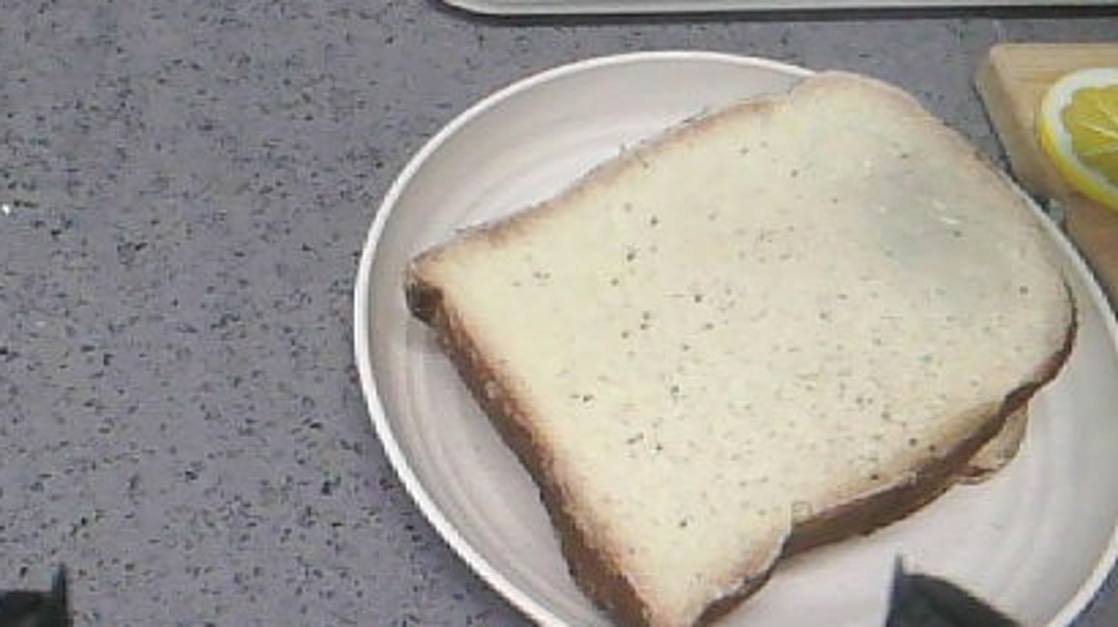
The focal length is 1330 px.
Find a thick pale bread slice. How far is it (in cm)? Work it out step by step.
Location: (778, 323)
Edge pixels: (651, 142), (882, 522)
Size in the image = √((882 - 651)² + (522 - 142)²) = 445 px
Actual size ≈ 10.8 cm
Depth = focal length × actual size / size in the image = 1330 × 10.8 / 445 = 32.3 cm
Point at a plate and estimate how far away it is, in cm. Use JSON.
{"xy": [1032, 538], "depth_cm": 33.4}
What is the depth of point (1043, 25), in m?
0.461
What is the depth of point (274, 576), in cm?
31.5
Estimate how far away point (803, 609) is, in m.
0.321
